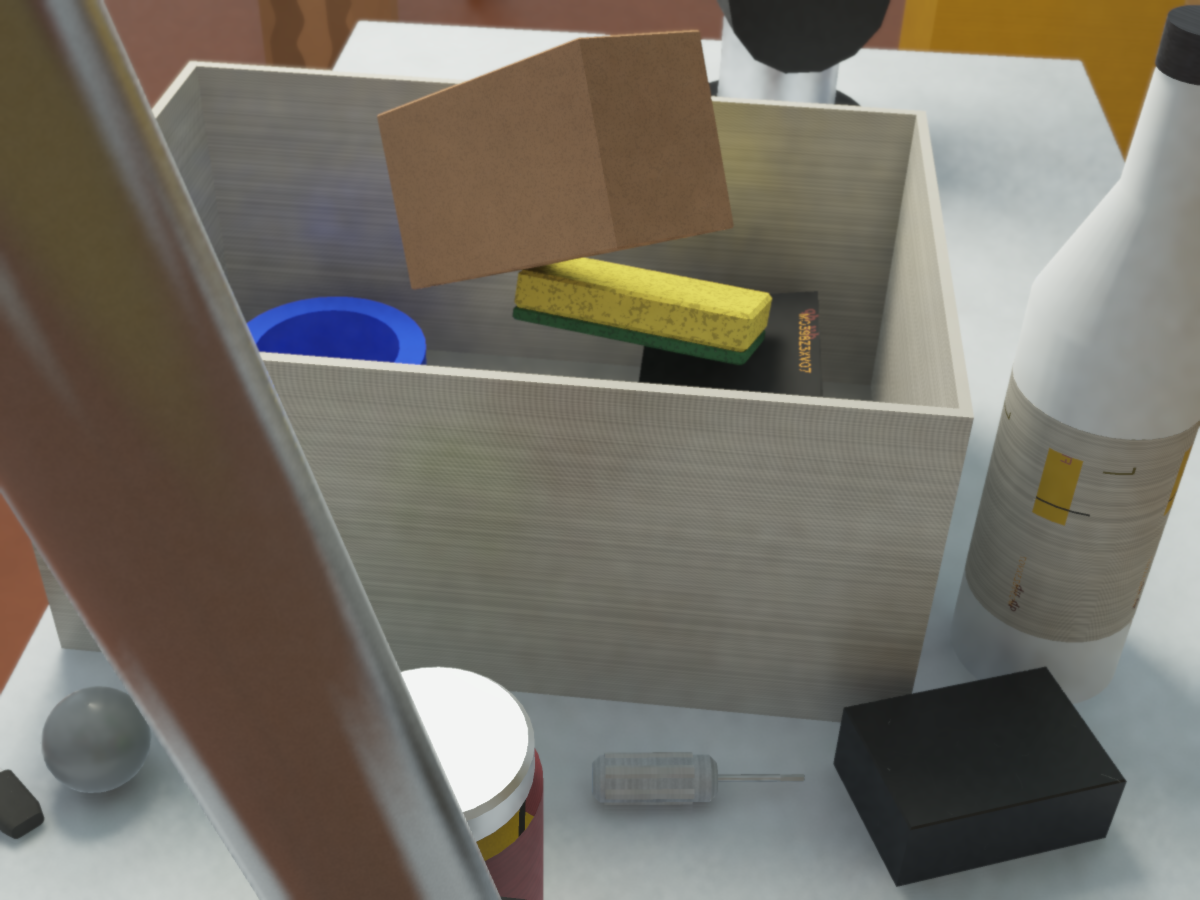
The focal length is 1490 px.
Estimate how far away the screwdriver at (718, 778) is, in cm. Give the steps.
True size ≈ 8.8 cm
Endpoints: (592, 778), (804, 778)
Apparent size = 804 − 592 = 212 px
Depth = focal length × true size / apparent size = 1490 × 8.8 / 212 = 61.8 cm
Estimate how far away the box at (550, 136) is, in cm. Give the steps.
True size ≈ 8.3 cm
Endpoints: (534, 54), (574, 258)
Apparent size = √((574 − 534)² + (258 − 54)²) = 208 px
Depth = focal length × true size / apparent size = 1490 × 8.3 / 208 = 59.5 cm
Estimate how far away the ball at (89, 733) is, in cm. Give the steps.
True size ≈ 4.2 cm
Endpoints: (66, 696), (121, 784)
Apparent size = √((121 − 66)² + (784 − 696)²) = 104 px
Depth = focal length × true size / apparent size = 1490 × 4.2 / 104 = 60.2 cm
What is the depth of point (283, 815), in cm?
28.2
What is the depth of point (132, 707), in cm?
60.2
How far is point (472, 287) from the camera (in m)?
0.836
